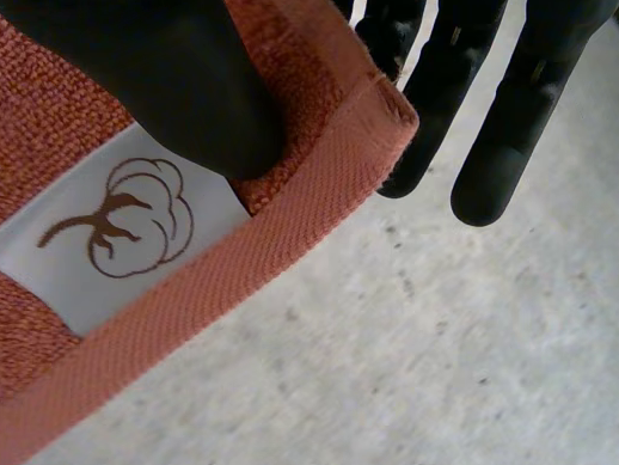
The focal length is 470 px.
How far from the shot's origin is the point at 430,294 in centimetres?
64.8

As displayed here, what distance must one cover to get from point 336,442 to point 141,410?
216mm

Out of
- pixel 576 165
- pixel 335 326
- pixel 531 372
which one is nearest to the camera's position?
pixel 335 326

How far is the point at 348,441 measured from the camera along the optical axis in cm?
54.6

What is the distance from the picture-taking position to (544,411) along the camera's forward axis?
2.275 ft

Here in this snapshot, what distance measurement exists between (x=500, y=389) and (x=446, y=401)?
0.334 ft

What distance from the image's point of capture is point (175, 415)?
0.475 meters

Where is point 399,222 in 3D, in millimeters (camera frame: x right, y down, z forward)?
(126, -14, 649)

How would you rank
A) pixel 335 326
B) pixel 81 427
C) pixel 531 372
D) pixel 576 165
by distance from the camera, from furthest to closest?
pixel 576 165
pixel 531 372
pixel 335 326
pixel 81 427

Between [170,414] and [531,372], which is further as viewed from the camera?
[531,372]

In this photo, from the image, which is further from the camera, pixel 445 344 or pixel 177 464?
pixel 445 344

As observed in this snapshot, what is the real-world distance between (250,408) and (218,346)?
7.4 centimetres

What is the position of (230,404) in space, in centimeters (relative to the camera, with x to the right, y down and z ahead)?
(-8.1, 17.8, 49.9)

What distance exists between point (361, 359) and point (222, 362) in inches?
6.73

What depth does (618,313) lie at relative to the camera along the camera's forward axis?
2.709 feet

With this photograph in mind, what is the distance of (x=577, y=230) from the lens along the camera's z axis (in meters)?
0.828

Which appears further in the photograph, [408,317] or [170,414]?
[408,317]

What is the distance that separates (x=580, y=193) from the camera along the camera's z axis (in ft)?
2.810

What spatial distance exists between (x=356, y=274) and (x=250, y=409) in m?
0.204

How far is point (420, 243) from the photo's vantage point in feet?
2.161

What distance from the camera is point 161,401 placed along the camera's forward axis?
0.472 metres

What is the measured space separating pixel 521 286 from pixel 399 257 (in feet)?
0.787

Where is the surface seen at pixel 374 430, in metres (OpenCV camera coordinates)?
(0.078, 0.235, 0.564)
